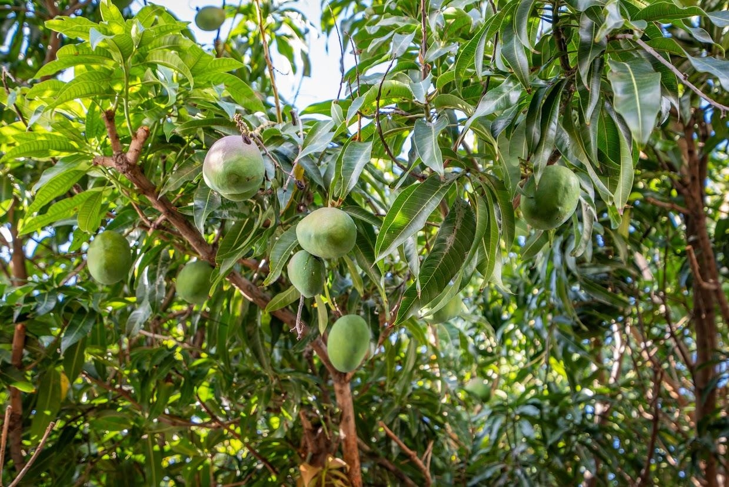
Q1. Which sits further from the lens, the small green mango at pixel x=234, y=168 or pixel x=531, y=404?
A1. The farther one is pixel x=531, y=404.

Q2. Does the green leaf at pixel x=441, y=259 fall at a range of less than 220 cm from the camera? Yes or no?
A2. Yes.

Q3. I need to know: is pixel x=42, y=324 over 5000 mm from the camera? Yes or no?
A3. No.

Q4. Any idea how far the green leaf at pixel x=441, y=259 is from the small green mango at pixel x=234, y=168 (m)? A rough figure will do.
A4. I'd say 0.34 m.

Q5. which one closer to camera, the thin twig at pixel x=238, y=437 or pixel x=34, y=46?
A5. The thin twig at pixel x=238, y=437 is the nearer one.

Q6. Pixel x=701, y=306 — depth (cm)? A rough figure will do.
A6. Somewhere near 259 cm.

